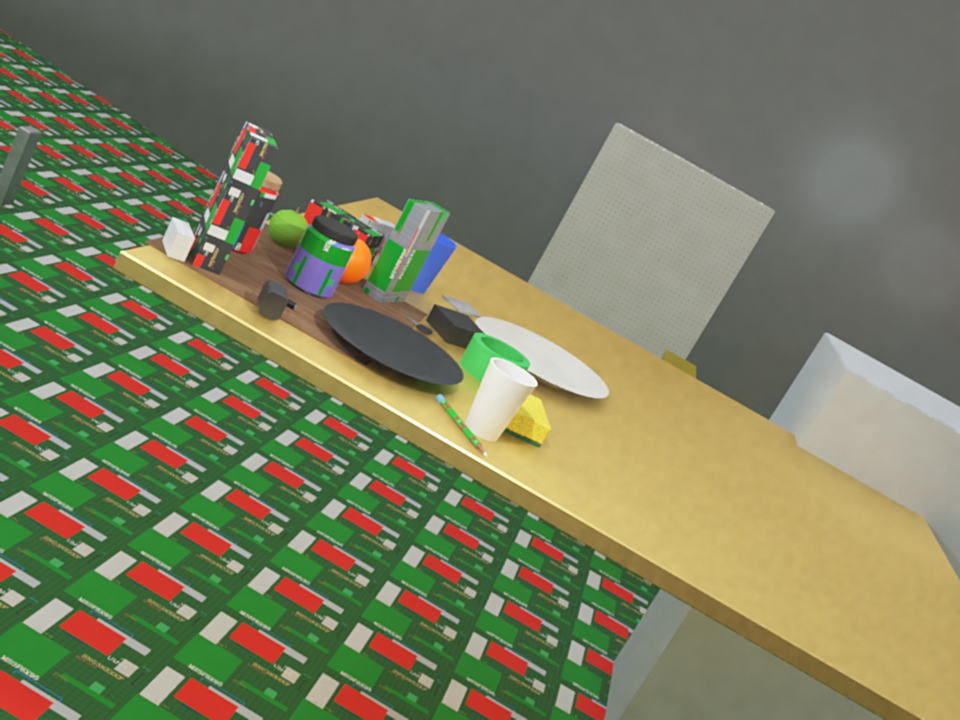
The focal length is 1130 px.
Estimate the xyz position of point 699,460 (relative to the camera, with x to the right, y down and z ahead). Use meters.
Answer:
(0.377, 0.172, 1.938)

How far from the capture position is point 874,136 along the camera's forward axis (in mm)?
4443

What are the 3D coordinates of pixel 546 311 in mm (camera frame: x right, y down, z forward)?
(142, -103, 2404)

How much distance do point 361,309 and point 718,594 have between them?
65.8 cm

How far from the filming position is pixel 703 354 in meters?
4.773

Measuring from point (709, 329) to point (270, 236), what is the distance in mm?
3207

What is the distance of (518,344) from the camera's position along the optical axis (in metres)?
2.020

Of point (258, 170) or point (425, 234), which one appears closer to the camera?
point (258, 170)

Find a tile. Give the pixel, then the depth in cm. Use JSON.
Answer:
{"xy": [462, 306], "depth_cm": 206.5}

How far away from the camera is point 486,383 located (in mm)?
1485

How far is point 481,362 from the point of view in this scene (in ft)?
5.638

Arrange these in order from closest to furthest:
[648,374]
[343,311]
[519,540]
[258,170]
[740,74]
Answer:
[258,170] → [343,311] → [648,374] → [519,540] → [740,74]

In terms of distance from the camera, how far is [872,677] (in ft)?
4.659

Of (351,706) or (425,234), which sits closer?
(425,234)

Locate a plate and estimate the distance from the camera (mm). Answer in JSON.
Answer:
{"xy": [546, 359], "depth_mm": 2023}

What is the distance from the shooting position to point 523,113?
16.552 feet

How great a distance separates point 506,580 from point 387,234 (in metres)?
1.510

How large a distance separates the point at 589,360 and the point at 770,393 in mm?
2664

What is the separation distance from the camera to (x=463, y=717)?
2.514 metres
